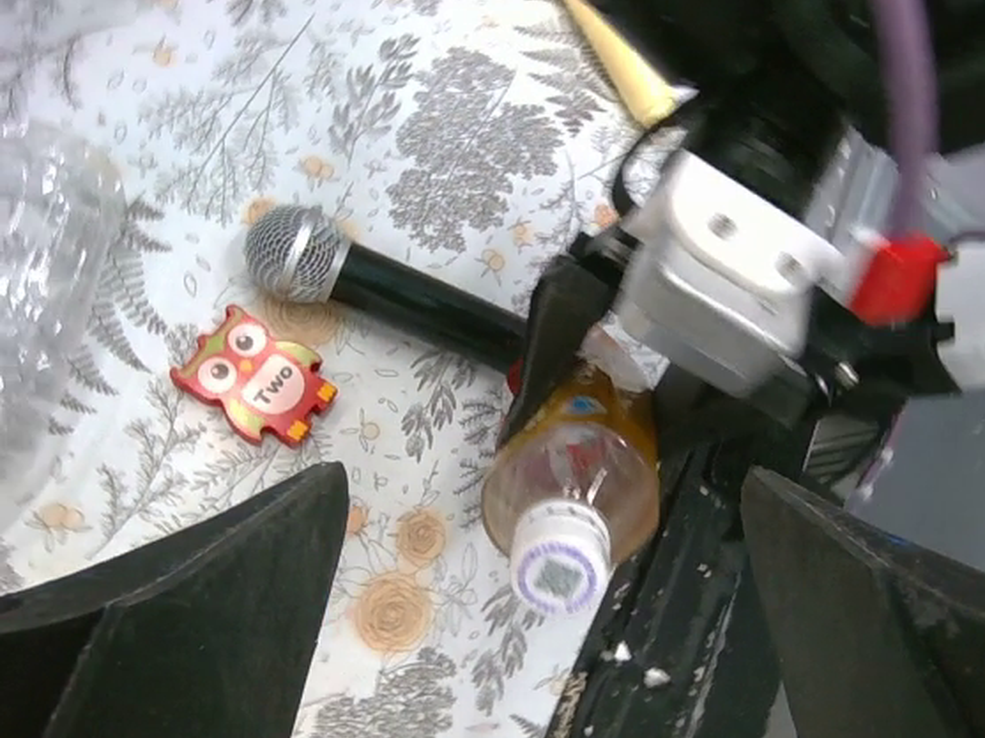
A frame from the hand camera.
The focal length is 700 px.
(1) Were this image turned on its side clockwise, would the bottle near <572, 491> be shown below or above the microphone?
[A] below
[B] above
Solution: A
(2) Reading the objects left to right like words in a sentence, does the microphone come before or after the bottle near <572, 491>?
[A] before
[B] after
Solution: A
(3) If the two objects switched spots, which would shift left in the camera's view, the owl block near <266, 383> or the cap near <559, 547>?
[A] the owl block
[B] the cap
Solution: B
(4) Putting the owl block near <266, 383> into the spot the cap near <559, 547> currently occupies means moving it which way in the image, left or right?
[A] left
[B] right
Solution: B
